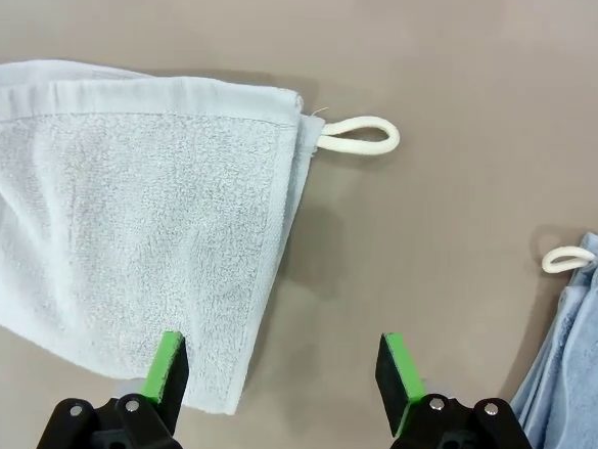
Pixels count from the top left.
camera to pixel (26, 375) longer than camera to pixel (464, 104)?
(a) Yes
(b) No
a
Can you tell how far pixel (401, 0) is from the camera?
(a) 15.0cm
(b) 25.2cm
a
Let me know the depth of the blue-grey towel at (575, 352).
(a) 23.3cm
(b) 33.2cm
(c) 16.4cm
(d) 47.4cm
c
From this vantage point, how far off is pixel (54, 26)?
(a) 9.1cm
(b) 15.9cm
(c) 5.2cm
b
